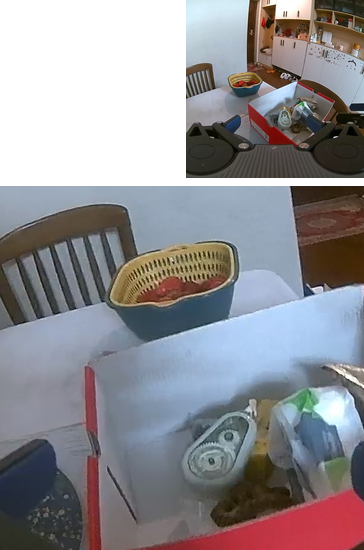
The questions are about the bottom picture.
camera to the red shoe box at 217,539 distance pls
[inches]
From the viewpoint of this photo, the red shoe box at 217,539 is 9.5 in away.
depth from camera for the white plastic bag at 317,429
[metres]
In this image, the depth of the white plastic bag at 317,429 is roughly 0.320 m.
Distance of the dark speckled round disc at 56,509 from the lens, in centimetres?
In this image, the depth of the dark speckled round disc at 56,509 is roughly 41.1 cm.
